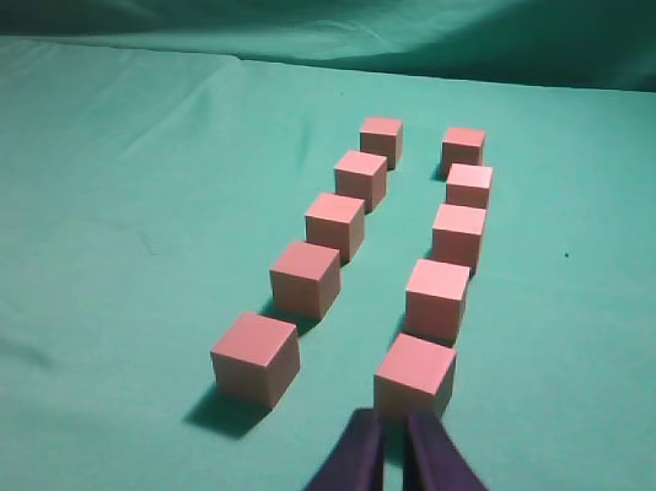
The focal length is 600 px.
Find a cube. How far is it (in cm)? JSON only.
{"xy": [254, 356], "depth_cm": 27.3}
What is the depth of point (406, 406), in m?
0.272
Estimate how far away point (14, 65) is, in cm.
69.0
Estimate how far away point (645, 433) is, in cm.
28.3
